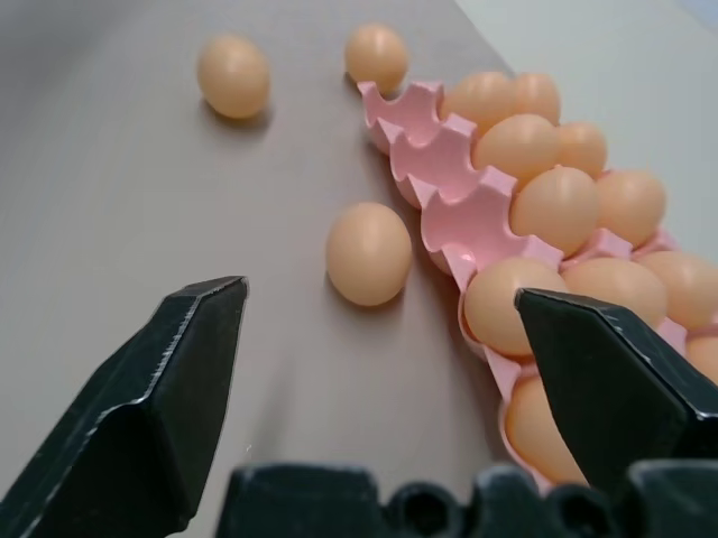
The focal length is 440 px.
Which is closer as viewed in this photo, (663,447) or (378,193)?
(663,447)

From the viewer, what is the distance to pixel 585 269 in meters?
0.195

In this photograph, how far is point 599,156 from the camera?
9.76 inches

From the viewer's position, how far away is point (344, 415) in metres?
0.171

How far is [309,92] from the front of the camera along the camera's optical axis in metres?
0.293

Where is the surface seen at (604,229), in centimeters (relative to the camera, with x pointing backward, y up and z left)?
(-22.3, 2.0, -12.7)

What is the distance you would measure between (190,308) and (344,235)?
0.406 feet

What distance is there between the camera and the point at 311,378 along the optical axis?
177 millimetres

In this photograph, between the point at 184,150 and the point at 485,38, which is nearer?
the point at 184,150

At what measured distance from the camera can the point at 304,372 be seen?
17.8 cm

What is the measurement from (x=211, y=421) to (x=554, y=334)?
6.7cm

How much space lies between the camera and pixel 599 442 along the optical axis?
0.241 feet

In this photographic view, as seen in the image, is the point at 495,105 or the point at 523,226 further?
the point at 495,105

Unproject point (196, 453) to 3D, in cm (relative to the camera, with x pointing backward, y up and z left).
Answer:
(-6.9, -2.9, 2.4)

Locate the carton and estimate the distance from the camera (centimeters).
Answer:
[472,218], 21.8 centimeters

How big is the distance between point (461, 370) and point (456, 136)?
0.127m

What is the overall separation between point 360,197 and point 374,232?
0.062 m

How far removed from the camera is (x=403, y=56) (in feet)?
0.957
